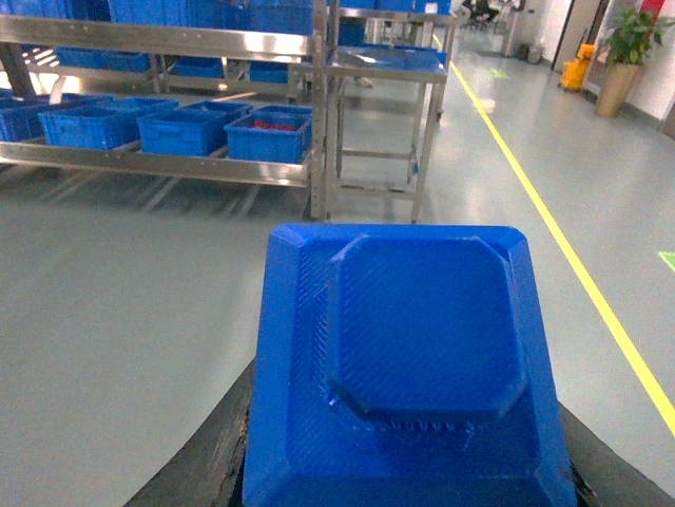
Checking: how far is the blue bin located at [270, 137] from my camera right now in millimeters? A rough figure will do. 1970 mm, roughly.
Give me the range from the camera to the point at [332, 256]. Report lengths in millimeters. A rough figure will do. Roughly 69 mm from the viewpoint.
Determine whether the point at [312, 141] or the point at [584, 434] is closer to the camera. The point at [584, 434], it seems.
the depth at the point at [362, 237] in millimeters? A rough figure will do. Depth: 68 mm.
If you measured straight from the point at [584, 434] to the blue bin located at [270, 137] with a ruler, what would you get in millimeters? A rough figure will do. Best guess: 2032 mm.
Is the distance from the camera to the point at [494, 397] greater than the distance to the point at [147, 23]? nope
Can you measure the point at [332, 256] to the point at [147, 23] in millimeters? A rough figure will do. About 2115 mm.
